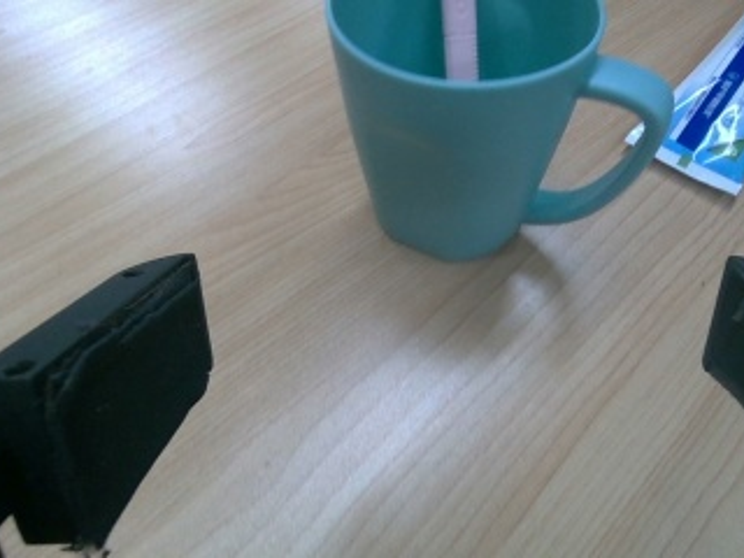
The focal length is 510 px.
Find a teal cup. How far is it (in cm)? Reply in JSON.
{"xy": [454, 138], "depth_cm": 15.5}
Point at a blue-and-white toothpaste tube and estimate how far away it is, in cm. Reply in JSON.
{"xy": [728, 96], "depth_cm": 25.5}
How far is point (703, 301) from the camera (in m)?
0.218
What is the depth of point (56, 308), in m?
0.214
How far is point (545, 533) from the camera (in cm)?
17.2
